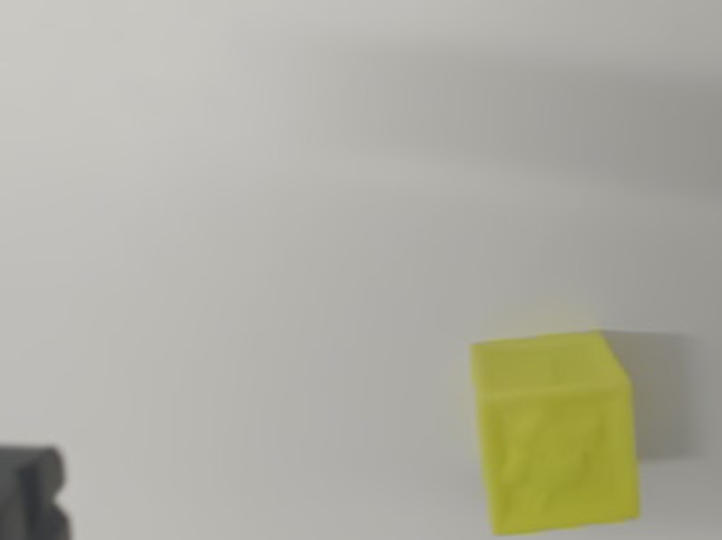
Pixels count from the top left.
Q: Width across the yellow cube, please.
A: 0.053 m
